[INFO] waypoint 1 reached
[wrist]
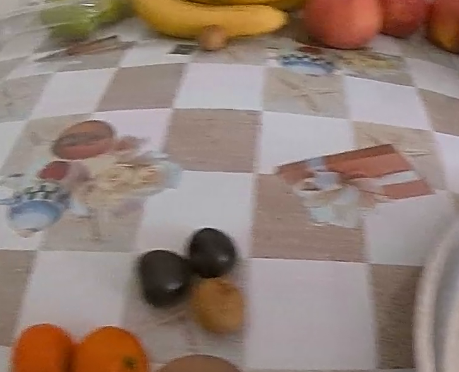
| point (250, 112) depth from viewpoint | 29 centimeters |
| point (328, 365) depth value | 17 centimeters |
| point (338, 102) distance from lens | 29 centimeters |
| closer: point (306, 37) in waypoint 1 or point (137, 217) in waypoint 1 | point (137, 217) in waypoint 1 |
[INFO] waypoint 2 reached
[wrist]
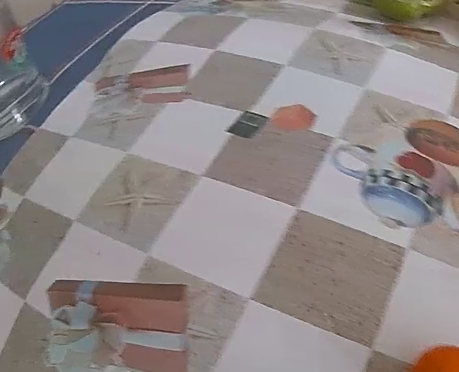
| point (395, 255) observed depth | 19 centimeters |
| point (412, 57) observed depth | 30 centimeters |
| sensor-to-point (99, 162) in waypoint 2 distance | 28 centimeters |
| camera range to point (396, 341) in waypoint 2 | 16 centimeters |
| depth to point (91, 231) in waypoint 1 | 23 centimeters |
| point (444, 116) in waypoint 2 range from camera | 25 centimeters |
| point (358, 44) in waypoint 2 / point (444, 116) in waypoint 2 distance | 11 centimeters |
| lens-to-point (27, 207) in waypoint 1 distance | 24 centimeters |
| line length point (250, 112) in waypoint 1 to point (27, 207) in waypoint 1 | 17 centimeters |
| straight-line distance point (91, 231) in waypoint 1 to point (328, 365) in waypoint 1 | 16 centimeters |
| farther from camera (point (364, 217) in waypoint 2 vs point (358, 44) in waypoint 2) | point (358, 44) in waypoint 2 |
